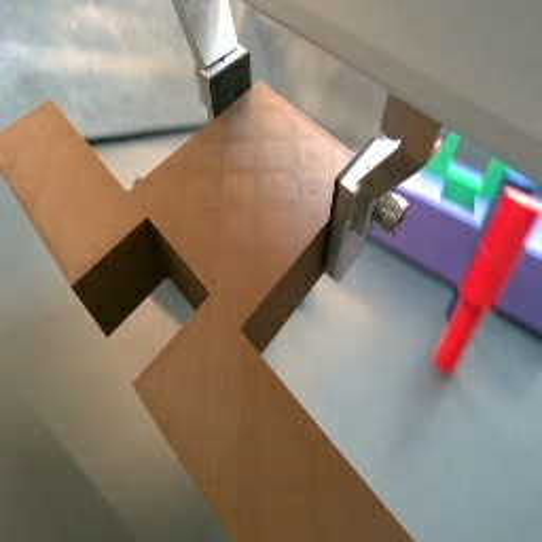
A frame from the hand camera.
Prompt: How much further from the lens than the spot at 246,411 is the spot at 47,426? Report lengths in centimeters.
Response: 6

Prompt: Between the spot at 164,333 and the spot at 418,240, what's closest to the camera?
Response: spot at 164,333

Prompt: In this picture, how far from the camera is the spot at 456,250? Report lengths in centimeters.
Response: 32

